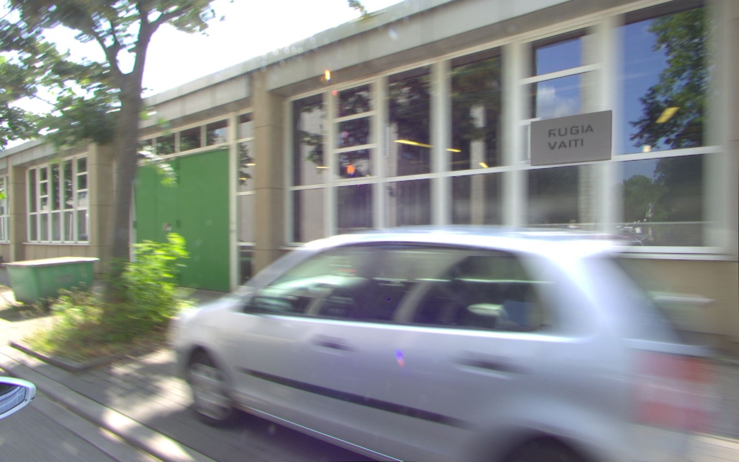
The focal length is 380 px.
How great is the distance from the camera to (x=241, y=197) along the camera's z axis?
9195mm

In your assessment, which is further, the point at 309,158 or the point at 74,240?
the point at 309,158

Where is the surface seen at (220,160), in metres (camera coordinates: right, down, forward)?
(-3.72, -1.85, 9.41)

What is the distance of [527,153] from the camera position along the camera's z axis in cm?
551

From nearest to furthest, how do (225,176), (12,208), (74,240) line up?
(225,176) → (74,240) → (12,208)

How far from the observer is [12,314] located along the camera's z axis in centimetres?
704

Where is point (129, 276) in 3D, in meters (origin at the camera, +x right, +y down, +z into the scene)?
(-3.15, 0.49, 4.95)

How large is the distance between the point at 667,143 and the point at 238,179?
2116 cm

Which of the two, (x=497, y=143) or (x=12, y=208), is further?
(x=12, y=208)

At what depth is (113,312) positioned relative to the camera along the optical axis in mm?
4981

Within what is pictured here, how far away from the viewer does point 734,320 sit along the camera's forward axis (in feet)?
13.5

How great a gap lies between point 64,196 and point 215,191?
9351 millimetres

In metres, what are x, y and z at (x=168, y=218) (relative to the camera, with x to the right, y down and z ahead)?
(-5.68, -0.53, 10.64)

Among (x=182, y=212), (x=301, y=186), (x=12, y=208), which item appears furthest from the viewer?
(x=12, y=208)

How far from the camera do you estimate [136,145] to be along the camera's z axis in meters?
5.29

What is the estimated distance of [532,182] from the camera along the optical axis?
5.55 metres

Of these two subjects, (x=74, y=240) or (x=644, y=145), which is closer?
(x=74, y=240)

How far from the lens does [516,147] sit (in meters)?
5.60

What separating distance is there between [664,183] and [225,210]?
8.57 metres

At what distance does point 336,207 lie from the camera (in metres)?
7.56

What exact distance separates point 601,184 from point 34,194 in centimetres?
2136

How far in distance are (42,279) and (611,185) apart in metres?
9.97

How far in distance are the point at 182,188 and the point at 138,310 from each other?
20.8 feet
